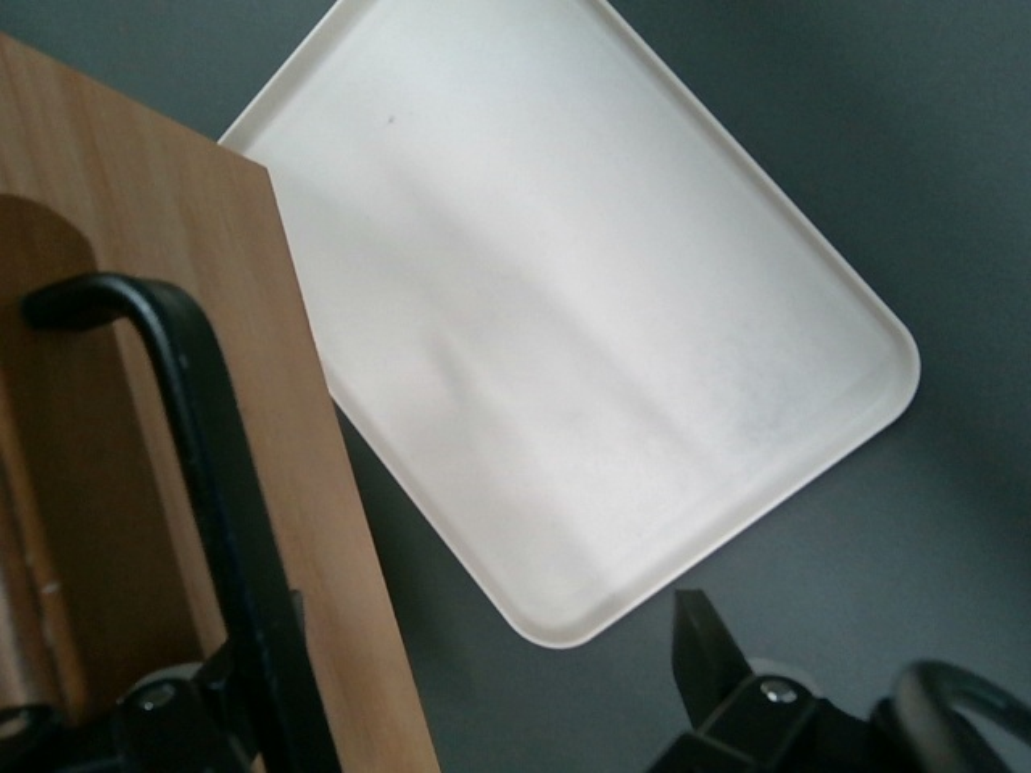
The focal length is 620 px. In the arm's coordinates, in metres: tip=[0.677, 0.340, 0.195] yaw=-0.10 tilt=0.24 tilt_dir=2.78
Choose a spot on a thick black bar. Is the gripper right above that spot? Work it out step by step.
Thick black bar: at (211, 451)
Spot straight below the gripper: (590, 458)
Offset right in the image: about -0.031 m
Offset up in the image: about 0.046 m
Image right, in the arm's axes = (cos(yaw), sin(yaw)) = (cos(-0.10), sin(-0.10)) = (0.995, -0.100)
Image up, in the arm's axes = (-sin(yaw), cos(yaw)) = (0.100, 0.995)
Move = offset right * image right + offset up * image up = -0.031 * (0.995, -0.100) + 0.046 * (0.100, 0.995) = (-0.026, 0.049) m
Target = tip + move = (0.677, 0.340) + (-0.026, 0.049) = (0.651, 0.389) m
Distance to move = sqrt((-0.026)^2 + 0.049^2) = 0.055 m
Lined up (within 0.02 m)? 0.055 >= 0.02, so no
